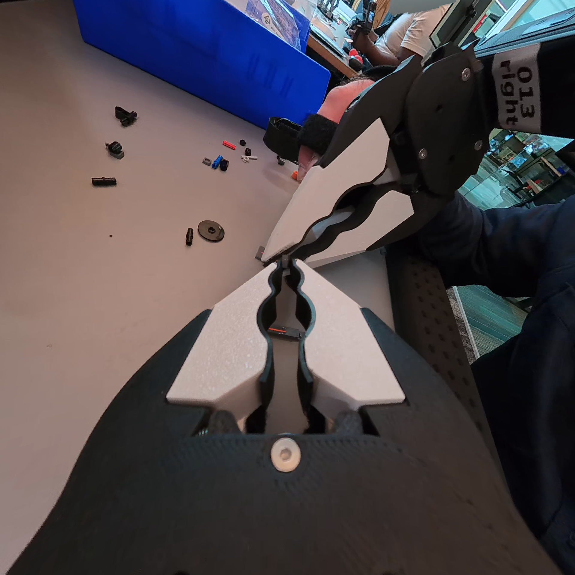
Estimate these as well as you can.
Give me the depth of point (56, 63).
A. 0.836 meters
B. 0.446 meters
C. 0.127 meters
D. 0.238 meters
D.
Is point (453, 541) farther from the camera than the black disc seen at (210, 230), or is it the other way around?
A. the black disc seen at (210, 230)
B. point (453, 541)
A.
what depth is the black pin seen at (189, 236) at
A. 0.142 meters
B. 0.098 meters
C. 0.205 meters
C.
